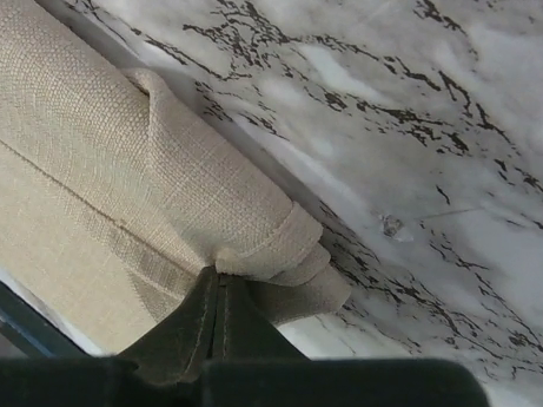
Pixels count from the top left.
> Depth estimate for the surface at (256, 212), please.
approx. 4.7 inches
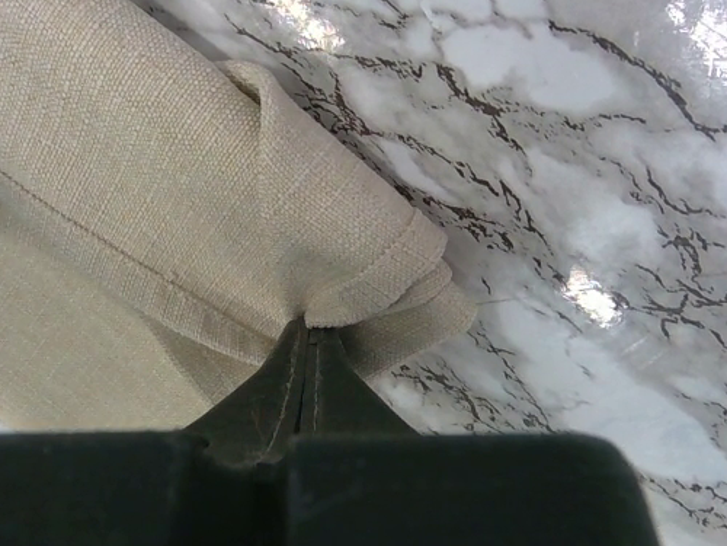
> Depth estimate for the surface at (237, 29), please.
approx. 4.8 inches
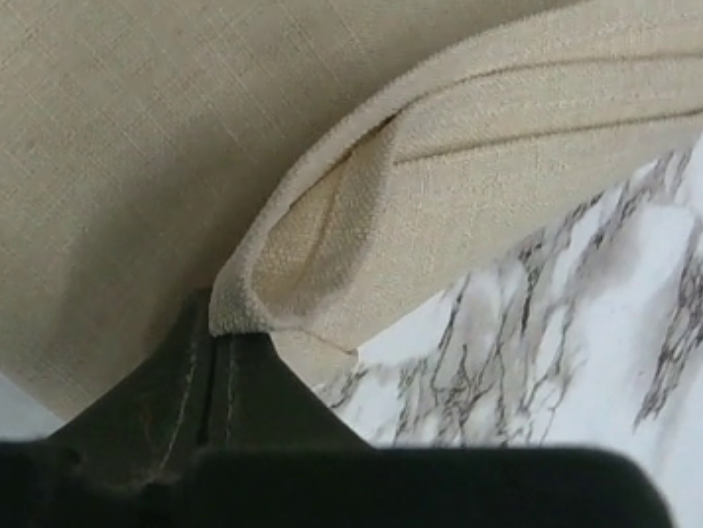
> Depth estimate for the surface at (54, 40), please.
approx. 5.6 inches
